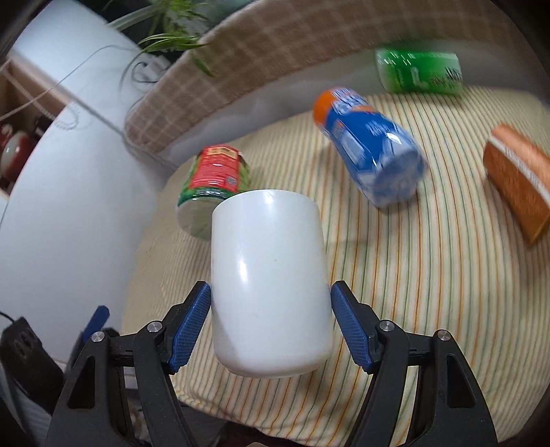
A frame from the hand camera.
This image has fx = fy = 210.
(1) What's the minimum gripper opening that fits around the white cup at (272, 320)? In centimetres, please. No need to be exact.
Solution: 6
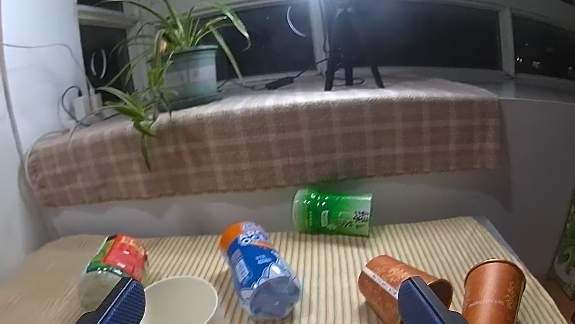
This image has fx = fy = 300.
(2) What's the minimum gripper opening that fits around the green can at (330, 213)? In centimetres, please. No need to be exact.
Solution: 6
